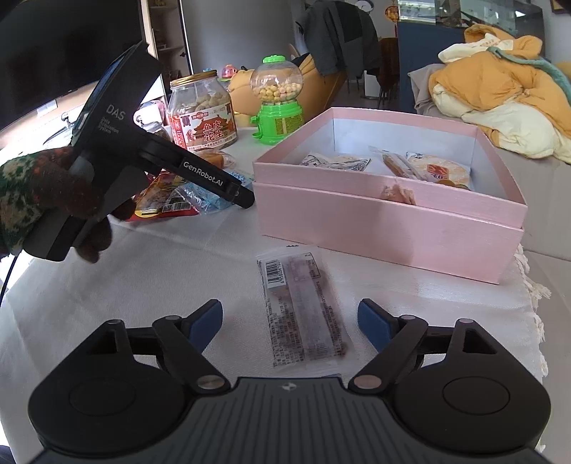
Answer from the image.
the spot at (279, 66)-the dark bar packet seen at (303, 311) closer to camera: The dark bar packet seen at (303, 311).
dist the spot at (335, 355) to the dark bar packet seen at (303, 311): 37 millimetres.
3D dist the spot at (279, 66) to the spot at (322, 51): 1071 millimetres.
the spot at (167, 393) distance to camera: 49 millimetres.
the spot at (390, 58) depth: 1979 millimetres.
